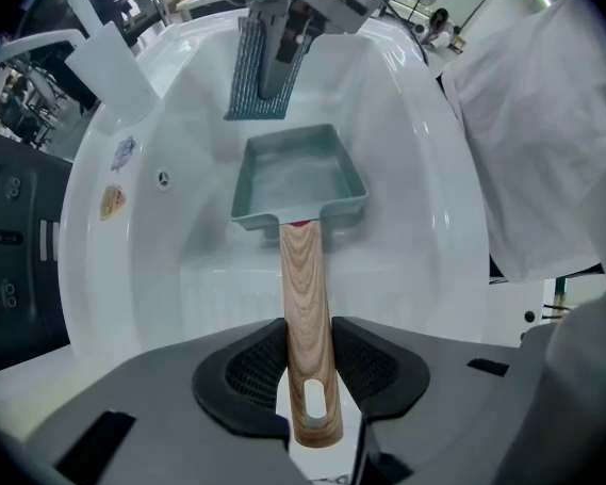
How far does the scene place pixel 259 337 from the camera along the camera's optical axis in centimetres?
7.2

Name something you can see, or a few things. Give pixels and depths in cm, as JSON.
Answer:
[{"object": "pale wooden pan handle", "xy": [304, 289], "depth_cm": 10.5}]

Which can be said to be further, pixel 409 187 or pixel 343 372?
pixel 409 187

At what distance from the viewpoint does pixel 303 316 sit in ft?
0.324

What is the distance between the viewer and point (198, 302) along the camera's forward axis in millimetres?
158

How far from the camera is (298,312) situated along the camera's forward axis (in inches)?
3.92

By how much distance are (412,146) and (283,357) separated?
0.914 ft

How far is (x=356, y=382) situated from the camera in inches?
2.76

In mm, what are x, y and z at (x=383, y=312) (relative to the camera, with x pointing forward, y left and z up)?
(141, -79, -69)

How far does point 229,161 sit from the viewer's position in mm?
257

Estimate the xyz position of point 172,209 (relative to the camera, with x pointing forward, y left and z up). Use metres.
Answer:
(0.161, 0.157, 0.039)

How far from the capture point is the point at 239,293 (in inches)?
6.27

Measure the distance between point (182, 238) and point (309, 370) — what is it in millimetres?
203

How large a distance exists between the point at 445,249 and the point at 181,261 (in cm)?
30.9

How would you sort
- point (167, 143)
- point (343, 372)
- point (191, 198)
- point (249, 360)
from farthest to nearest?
1. point (191, 198)
2. point (167, 143)
3. point (343, 372)
4. point (249, 360)

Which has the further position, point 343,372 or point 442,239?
point 442,239

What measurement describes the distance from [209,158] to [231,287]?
210 millimetres

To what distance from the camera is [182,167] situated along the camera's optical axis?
0.563 ft
